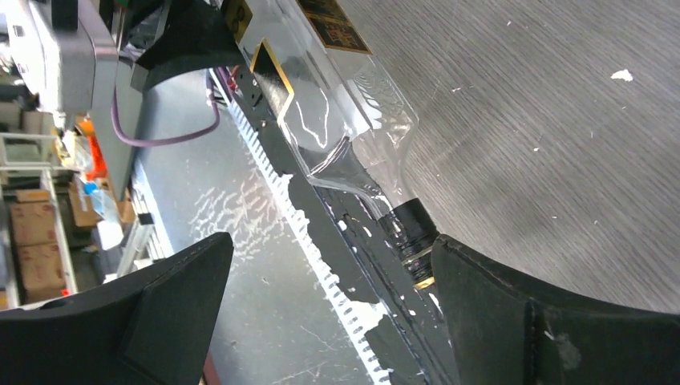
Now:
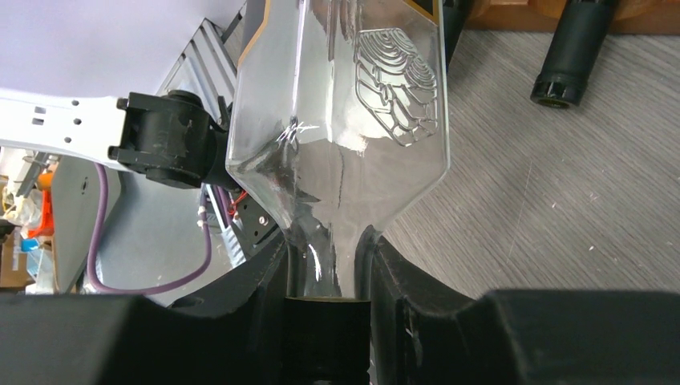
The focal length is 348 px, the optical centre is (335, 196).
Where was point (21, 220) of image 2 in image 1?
[77, 166]
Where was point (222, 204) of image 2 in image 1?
[224, 81]
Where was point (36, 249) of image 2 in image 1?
[97, 191]
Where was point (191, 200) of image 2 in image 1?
[199, 87]
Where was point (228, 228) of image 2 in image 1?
[231, 100]
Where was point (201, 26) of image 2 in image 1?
out of view
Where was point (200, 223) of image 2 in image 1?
[209, 102]
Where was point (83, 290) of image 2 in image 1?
[134, 191]
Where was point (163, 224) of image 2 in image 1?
[182, 115]
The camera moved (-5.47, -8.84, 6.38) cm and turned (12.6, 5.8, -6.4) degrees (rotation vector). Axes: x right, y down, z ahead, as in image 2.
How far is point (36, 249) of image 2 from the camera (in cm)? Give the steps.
In image 1: (97, 191)
Lens distortion: small
Corrected for the turn = (97, 191) rotated by (-12.6, -5.8, 6.4) degrees = (35, 240)
Disparity in y = 240 - 249 = -9 px, too small to triangulate
Estimated depth ≈ 294.4 cm
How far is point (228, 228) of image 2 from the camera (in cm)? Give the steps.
In image 1: (231, 100)
Lens distortion: small
Corrected for the turn = (231, 100) rotated by (-12.6, -5.8, 6.4) degrees = (203, 164)
Disparity in y = 164 - 228 = -64 px
Pixels from centre = 164 - 196 = -32 px
Depth = (focal length · move down - pixels from centre · move ahead) / disparity = (348 · (-8.84) - (-32) · 6.38) / (-64) = (-3076.32 - (-204.16)) / (-64) = -2872.16 / (-64) = 44.9 cm
